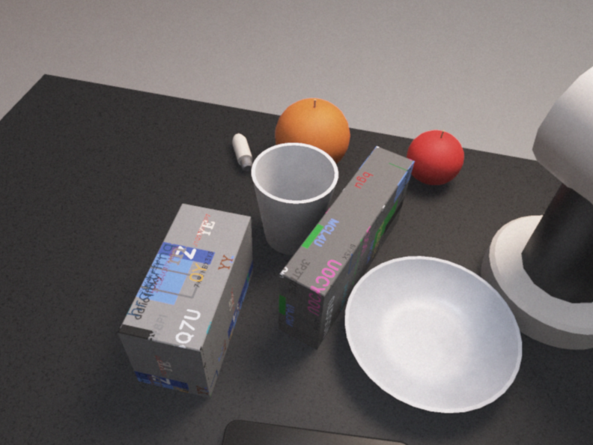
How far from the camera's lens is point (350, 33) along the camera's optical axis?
2003mm

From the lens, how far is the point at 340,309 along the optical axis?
0.486 metres

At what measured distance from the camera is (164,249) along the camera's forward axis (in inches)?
17.01

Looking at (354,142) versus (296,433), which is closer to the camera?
(296,433)

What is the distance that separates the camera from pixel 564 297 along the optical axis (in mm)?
469

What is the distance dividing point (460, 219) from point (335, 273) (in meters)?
0.222

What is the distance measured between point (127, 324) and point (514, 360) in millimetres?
311

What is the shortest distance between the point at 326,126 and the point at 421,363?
258 millimetres

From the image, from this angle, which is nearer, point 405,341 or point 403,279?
point 405,341

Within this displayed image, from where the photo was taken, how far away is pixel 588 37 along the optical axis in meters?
2.052

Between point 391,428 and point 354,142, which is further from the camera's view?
point 354,142

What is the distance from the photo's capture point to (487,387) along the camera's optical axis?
43.4 centimetres

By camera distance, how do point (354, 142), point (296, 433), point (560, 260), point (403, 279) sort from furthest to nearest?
point (354, 142)
point (403, 279)
point (560, 260)
point (296, 433)

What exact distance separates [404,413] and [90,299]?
0.982 feet

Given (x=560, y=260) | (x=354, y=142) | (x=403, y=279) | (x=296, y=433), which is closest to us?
(x=296, y=433)

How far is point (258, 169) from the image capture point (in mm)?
501

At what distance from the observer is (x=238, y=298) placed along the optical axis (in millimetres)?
474

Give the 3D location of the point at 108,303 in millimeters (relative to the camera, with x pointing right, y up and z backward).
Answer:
(-175, -75, -492)

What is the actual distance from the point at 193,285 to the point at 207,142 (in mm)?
277

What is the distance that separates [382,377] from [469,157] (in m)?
0.325

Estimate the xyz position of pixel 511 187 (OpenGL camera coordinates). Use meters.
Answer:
(0.248, 0.040, -0.613)

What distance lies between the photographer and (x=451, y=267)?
501mm

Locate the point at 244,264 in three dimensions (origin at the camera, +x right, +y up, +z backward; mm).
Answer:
(-46, -37, -471)
